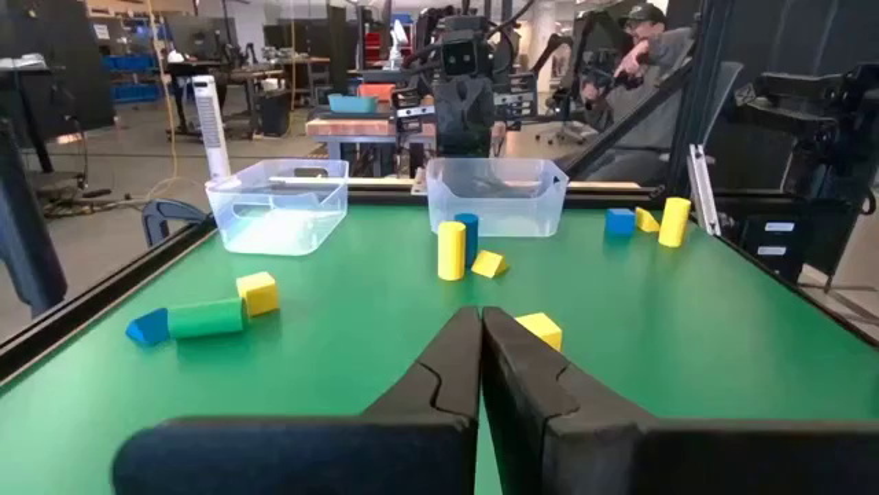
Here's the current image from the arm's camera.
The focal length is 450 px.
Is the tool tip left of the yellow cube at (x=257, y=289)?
no
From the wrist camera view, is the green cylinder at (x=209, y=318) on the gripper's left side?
yes
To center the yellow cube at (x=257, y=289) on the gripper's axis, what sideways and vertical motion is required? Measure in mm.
left: 194 millimetres / down: 129 millimetres
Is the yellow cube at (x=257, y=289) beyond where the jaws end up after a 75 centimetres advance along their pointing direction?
no
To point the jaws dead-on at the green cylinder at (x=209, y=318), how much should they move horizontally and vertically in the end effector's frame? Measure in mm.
left: 222 millimetres / down: 138 millimetres
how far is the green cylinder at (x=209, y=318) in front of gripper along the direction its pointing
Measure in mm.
about 259 millimetres
